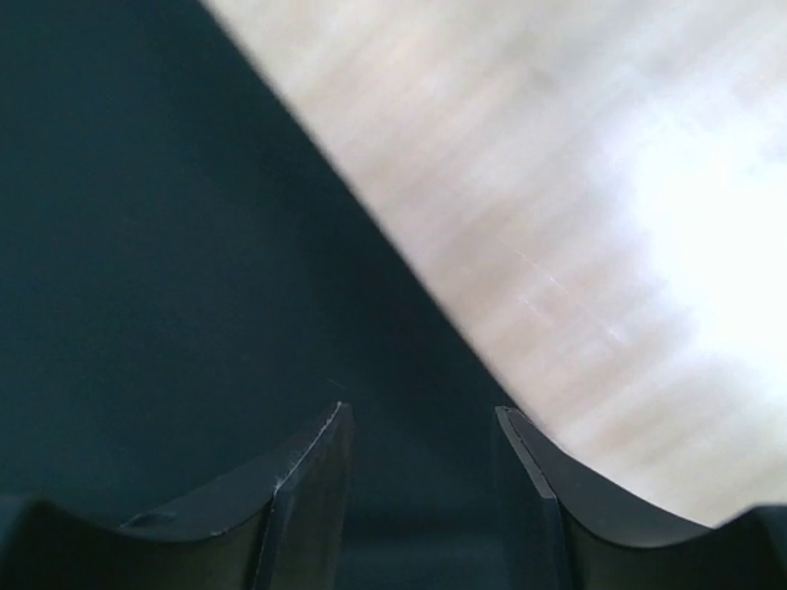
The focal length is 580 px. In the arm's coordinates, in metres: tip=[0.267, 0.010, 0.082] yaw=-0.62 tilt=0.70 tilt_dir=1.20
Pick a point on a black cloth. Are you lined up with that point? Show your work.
Black cloth: at (177, 286)
Spot straight below the gripper: (461, 361)
Gap right in the image ~ -0.117 m
Gap up in the image ~ 0.027 m
Image right, in the arm's axes = (cos(yaw), sin(yaw)) = (cos(-0.62), sin(-0.62)) = (0.814, -0.581)
Image up, in the arm's axes = (-sin(yaw), cos(yaw)) = (0.581, 0.814)
Move = gap right * image right + gap up * image up = -0.117 * (0.814, -0.581) + 0.027 * (0.581, 0.814) = (-0.080, 0.090) m
Goal = tip + move = (0.267, 0.010) + (-0.080, 0.090) = (0.187, 0.100) m
Length of the move = sqrt((-0.080)**2 + 0.090**2) = 0.120 m
Lined up (within 0.02 m)? 0.120 >= 0.02, so no
